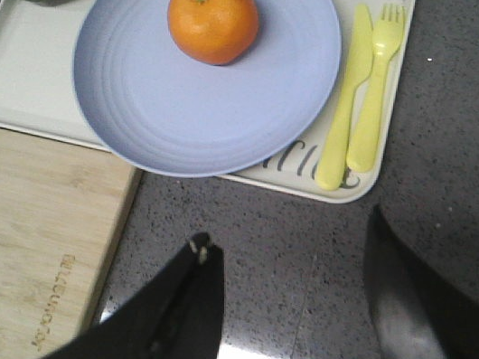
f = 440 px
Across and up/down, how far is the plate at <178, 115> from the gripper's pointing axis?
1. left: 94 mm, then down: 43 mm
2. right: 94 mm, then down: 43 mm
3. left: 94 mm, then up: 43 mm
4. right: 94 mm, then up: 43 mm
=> 1.
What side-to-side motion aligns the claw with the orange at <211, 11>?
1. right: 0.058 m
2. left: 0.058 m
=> 2.
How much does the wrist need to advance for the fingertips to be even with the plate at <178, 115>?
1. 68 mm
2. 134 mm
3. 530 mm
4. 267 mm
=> 4.
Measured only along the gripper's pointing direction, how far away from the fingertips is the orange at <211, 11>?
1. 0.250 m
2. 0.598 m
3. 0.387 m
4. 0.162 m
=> 1.
